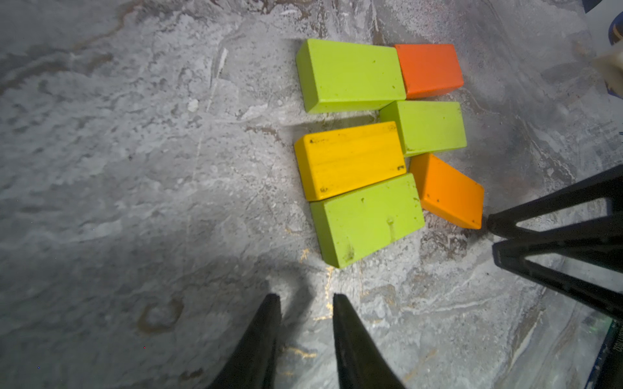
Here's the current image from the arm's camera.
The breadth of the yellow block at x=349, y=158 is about 2.7 centimeters.
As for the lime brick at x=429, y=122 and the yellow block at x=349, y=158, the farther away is the lime brick.
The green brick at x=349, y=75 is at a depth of 10.8 centimeters.
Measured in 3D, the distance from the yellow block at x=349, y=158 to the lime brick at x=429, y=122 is 6.3 centimeters.
